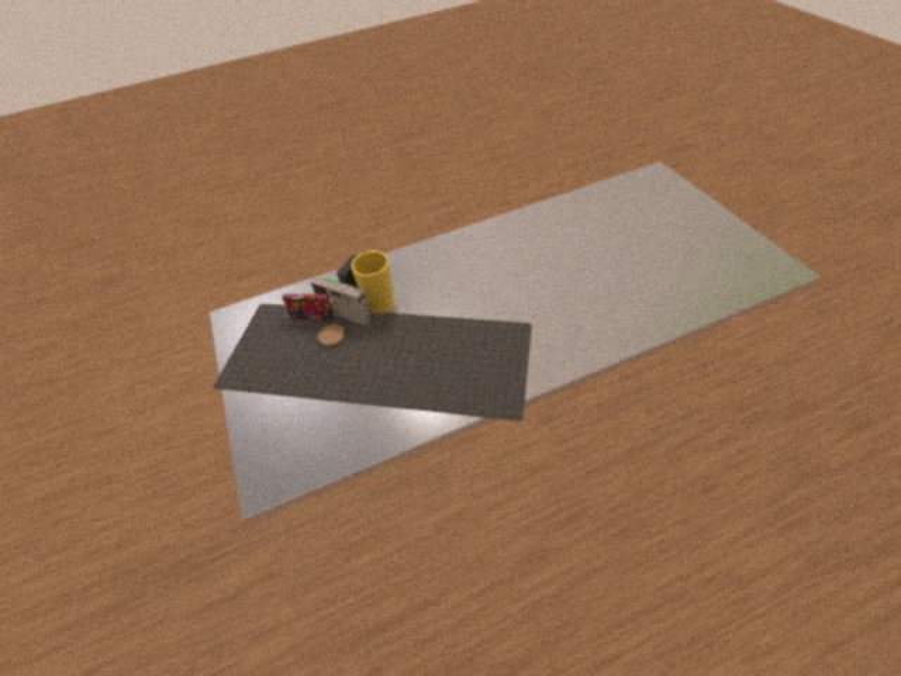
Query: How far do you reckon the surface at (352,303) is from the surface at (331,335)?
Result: roughly 9 centimeters
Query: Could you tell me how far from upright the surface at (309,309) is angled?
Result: roughly 0 deg
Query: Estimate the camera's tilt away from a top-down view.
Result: roughly 41 deg
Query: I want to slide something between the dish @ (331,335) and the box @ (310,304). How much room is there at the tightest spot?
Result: roughly 2 centimeters
